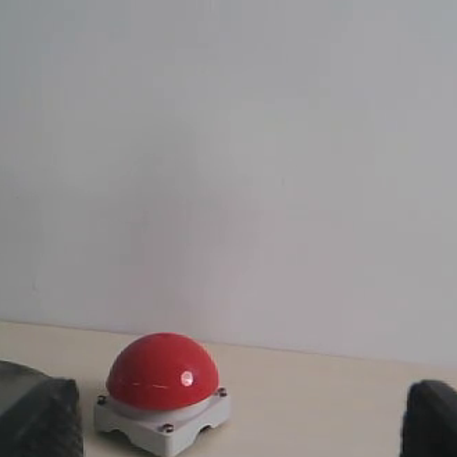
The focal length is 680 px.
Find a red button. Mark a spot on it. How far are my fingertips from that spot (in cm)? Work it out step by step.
Where the fingertips would meet: pixel (248, 431), depth ~ 12.0 cm
Red button: pixel (163, 372), depth ~ 52.6 cm
Forward = object depth - fingertip depth = 52.6 - 12.0 = 40.6 cm
Right of the fingertips ~ -6.0 cm
Down from the fingertips ~ 6.9 cm
Total distance = sqrt(forward**2 + right**2 + down**2) = sqrt(40.6**2 + (-6.0)**2 + 6.9**2) = 41.6 cm
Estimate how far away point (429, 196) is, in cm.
64.1
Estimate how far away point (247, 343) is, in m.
0.722
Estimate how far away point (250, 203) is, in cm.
67.7
